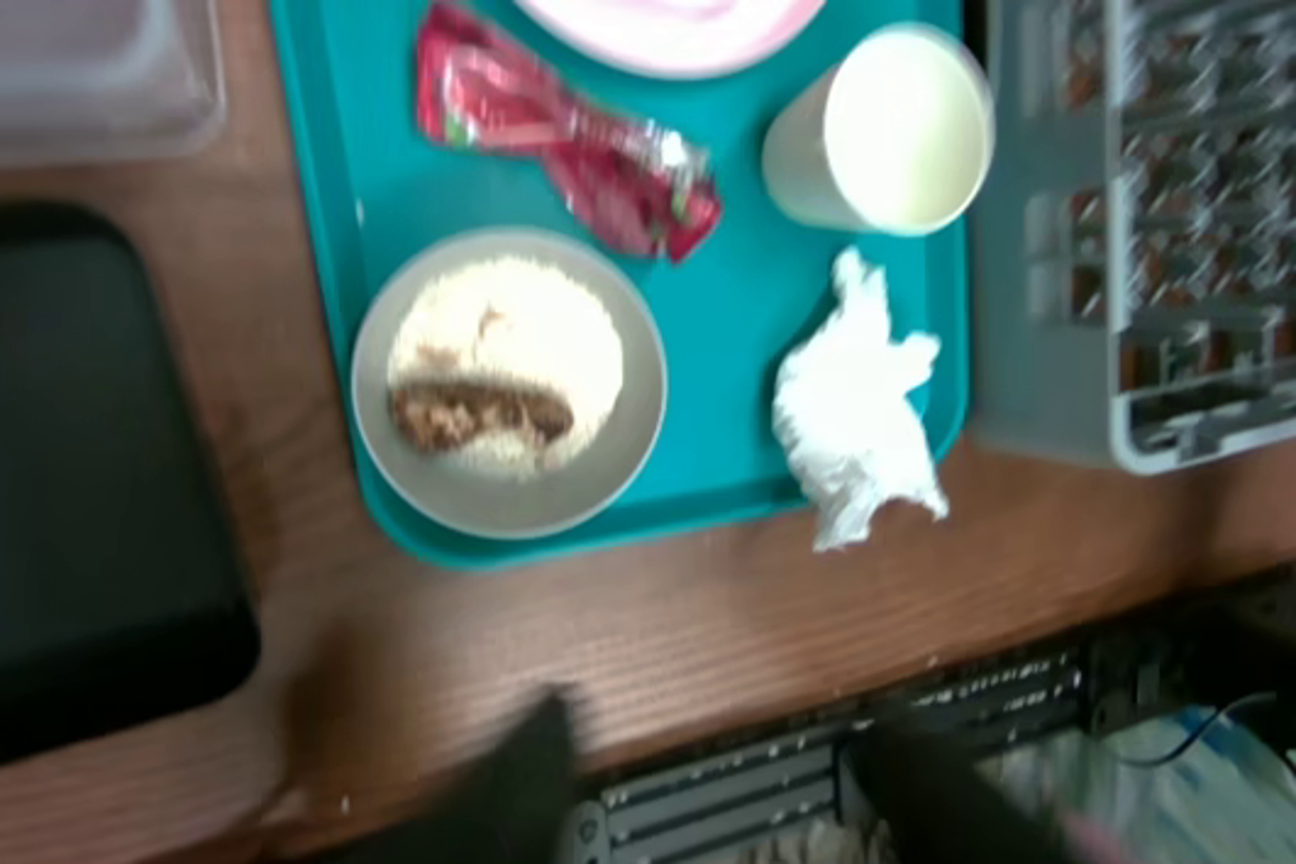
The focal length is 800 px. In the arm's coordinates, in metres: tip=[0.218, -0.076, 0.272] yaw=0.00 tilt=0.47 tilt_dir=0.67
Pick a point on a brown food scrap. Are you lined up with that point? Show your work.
Brown food scrap: at (445, 411)
Where the gripper would land: (502, 426)
Offset right in the image: about -0.022 m
Offset up in the image: about 0.007 m
Image right, in the arm's axes = (cos(yaw), sin(yaw)) = (cos(0.00), sin(0.00)) = (1.000, 0.000)
Image up, in the arm's axes = (-sin(yaw), cos(yaw)) = (0.000, 1.000)
Move = offset right * image right + offset up * image up = -0.022 * (1.000, 0.000) + 0.007 * (0.000, 1.000) = (-0.022, 0.007) m
Goal = tip + move = (0.218, -0.076) + (-0.022, 0.007) = (0.196, -0.069) m
Distance to move = sqrt((-0.022)^2 + 0.007^2) = 0.023 m
Lined up (within 0.02 m)? 0.023 >= 0.02, so no
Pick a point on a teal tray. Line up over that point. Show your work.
Teal tray: at (401, 194)
Where the gripper would land: (502, 426)
Offset right in the image: about -0.034 m
Offset up in the image: about 0.094 m
Image right, in the arm's axes = (cos(yaw), sin(yaw)) = (cos(0.00), sin(0.00)) = (1.000, 0.000)
Image up, in the arm's axes = (-sin(yaw), cos(yaw)) = (0.000, 1.000)
Move = offset right * image right + offset up * image up = -0.034 * (1.000, 0.000) + 0.094 * (0.000, 1.000) = (-0.034, 0.094) m
Goal = tip + move = (0.218, -0.076) + (-0.034, 0.094) = (0.184, 0.018) m
Distance to move = sqrt((-0.034)^2 + 0.094^2) = 0.100 m
Already lined up (within 0.02 m)? 0.100 >= 0.02, so no
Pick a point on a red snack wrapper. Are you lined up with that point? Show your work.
Red snack wrapper: at (494, 101)
Where the gripper would land: (502, 426)
Offset right in the image: about 0.003 m
Offset up in the image: about 0.130 m
Image right, in the arm's axes = (cos(yaw), sin(yaw)) = (cos(0.00), sin(0.00)) = (1.000, 0.000)
Image up, in the arm's axes = (-sin(yaw), cos(yaw)) = (0.000, 1.000)
Move = offset right * image right + offset up * image up = 0.003 * (1.000, 0.000) + 0.130 * (0.000, 1.000) = (0.003, 0.130) m
Goal = tip + move = (0.218, -0.076) + (0.003, 0.130) = (0.221, 0.054) m
Distance to move = sqrt(0.003^2 + 0.130^2) = 0.130 m
Lined up (within 0.02 m)? 0.130 >= 0.02, so no
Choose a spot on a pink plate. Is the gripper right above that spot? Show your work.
Pink plate: at (662, 37)
Where the gripper would land: (502, 426)
Offset right in the image: about 0.073 m
Offset up in the image: about 0.163 m
Image right, in the arm's axes = (cos(yaw), sin(yaw)) = (cos(0.00), sin(0.00)) = (1.000, 0.000)
Image up, in the arm's axes = (-sin(yaw), cos(yaw)) = (0.000, 1.000)
Move = offset right * image right + offset up * image up = 0.073 * (1.000, 0.000) + 0.163 * (0.000, 1.000) = (0.073, 0.163) m
Goal = tip + move = (0.218, -0.076) + (0.073, 0.163) = (0.291, 0.087) m
Distance to move = sqrt(0.073^2 + 0.163^2) = 0.179 m
Lined up (within 0.02 m)? 0.179 >= 0.02, so no
